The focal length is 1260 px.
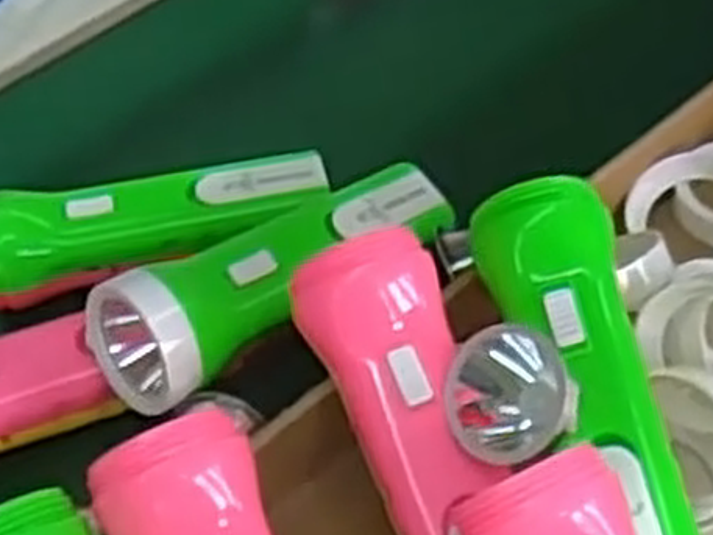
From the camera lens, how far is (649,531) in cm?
39.7

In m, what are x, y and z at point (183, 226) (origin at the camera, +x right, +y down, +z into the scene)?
(-0.075, -0.018, 0.547)

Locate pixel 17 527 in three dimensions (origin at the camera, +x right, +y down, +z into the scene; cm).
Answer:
(-10.2, 7.8, 38.4)

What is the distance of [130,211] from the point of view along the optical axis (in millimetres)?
548

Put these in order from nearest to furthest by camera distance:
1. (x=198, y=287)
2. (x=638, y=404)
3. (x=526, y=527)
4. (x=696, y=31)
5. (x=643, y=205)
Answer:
(x=526, y=527) → (x=638, y=404) → (x=198, y=287) → (x=643, y=205) → (x=696, y=31)

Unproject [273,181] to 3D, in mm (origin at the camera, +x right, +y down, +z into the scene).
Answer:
(-37, -39, 563)

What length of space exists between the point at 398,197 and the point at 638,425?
0.543 feet

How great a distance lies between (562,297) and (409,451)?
0.075 meters

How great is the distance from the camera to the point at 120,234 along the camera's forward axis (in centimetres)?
54.0

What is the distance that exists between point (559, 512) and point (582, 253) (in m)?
0.109

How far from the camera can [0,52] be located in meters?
0.689

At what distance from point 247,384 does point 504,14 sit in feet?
0.989

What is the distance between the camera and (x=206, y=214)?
0.551 meters

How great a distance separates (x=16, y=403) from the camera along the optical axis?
495mm

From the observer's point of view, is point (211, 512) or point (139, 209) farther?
point (139, 209)

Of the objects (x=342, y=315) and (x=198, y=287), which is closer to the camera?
(x=342, y=315)

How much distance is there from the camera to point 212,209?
1.813ft

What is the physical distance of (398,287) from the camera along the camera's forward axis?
0.437m

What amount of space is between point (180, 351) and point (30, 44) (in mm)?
305

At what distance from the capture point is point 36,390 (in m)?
0.498

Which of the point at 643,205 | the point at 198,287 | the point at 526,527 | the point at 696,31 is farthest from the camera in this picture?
the point at 696,31

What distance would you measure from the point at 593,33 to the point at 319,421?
0.318 m

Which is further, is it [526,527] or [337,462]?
[337,462]
